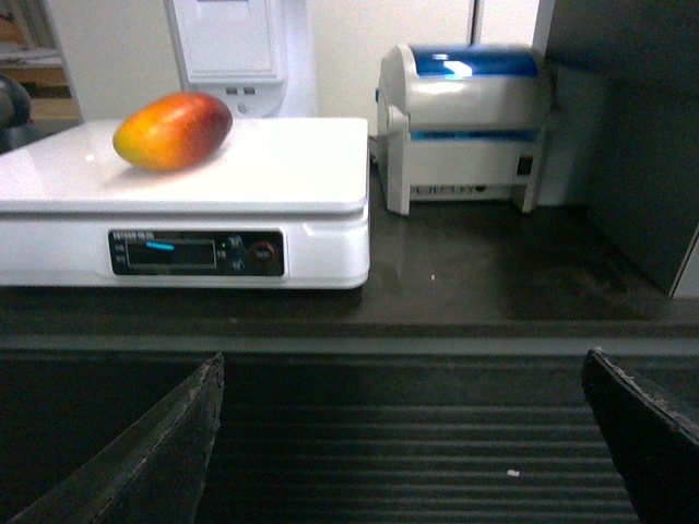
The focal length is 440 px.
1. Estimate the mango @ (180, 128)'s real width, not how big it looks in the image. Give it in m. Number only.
0.058
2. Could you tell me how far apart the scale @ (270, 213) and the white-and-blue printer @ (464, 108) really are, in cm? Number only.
24.7
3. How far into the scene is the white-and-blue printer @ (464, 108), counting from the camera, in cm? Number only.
44.6
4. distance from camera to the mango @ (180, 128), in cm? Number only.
34.8
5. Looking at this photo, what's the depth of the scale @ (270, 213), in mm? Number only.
320
